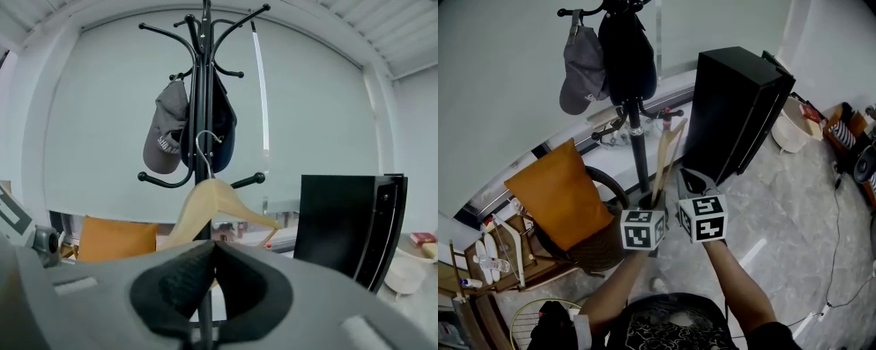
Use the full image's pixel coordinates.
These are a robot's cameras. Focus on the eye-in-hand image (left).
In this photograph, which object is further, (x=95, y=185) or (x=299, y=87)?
(x=299, y=87)

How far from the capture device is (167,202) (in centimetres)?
71.9

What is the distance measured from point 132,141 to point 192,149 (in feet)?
2.002

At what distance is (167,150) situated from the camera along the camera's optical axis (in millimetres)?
332

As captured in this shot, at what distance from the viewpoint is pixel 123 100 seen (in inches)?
26.48

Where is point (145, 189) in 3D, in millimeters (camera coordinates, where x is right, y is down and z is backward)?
(-424, 84, -700)

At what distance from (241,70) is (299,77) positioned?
20.28 inches

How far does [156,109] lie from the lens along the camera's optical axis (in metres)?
0.322

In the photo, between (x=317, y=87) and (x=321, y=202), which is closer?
(x=321, y=202)

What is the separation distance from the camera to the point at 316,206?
1.669 ft

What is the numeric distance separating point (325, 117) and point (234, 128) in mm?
1086

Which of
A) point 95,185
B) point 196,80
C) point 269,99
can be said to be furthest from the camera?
point 269,99

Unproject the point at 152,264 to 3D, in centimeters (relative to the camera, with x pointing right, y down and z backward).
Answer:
(-3.6, 4.8, -5.9)

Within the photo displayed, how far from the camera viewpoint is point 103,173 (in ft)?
2.163

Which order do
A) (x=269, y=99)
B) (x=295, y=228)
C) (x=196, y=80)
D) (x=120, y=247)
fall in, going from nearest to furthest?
1. (x=196, y=80)
2. (x=120, y=247)
3. (x=269, y=99)
4. (x=295, y=228)

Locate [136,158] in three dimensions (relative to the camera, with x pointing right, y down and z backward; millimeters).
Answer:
(-473, -95, -692)

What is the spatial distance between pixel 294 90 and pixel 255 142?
0.565 metres

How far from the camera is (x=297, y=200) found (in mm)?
846

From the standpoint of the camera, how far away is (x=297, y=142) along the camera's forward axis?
841mm

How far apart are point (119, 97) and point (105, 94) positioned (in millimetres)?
137

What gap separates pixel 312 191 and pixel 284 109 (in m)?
0.606

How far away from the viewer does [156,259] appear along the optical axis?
0.067 m

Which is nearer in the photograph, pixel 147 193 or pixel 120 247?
pixel 120 247
